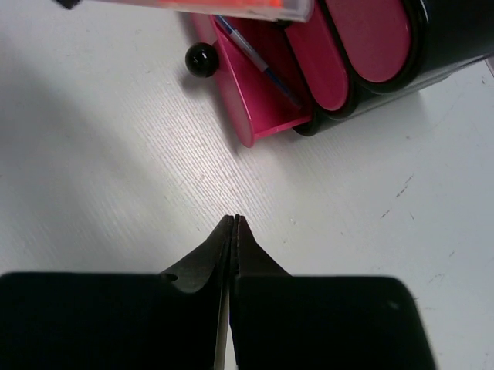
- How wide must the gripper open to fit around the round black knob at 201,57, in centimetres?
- 2.9cm.
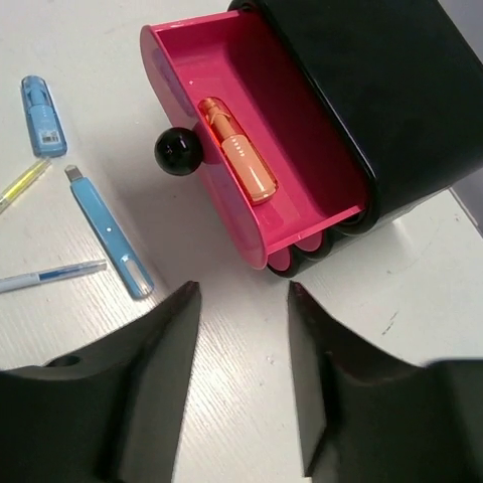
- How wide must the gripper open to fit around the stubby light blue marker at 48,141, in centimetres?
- 2.7cm.
